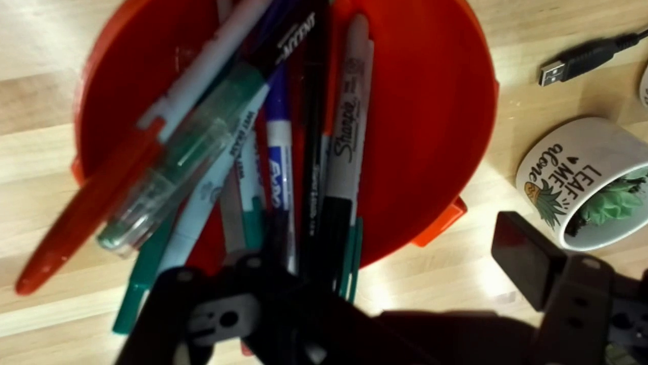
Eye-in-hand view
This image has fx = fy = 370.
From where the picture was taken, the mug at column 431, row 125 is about 0.162m away.
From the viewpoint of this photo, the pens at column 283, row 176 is 0.149m away.
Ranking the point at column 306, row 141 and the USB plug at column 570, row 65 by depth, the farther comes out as the USB plug at column 570, row 65.
